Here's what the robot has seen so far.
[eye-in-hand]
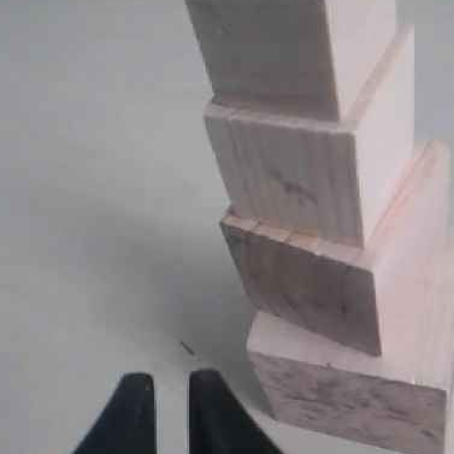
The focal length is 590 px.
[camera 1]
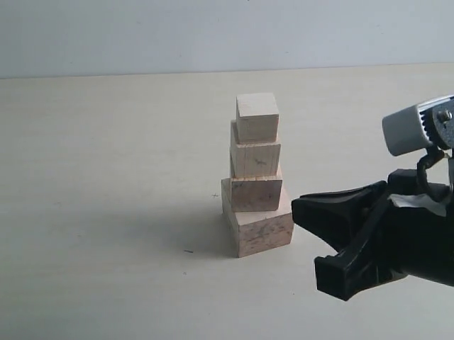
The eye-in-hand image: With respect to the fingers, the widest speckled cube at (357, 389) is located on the right.
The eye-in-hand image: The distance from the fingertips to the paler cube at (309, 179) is 9.3 centimetres.
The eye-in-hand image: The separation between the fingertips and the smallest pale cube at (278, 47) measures 9.4 centimetres.
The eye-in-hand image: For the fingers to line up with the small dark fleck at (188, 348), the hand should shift 1.7 centimetres right.
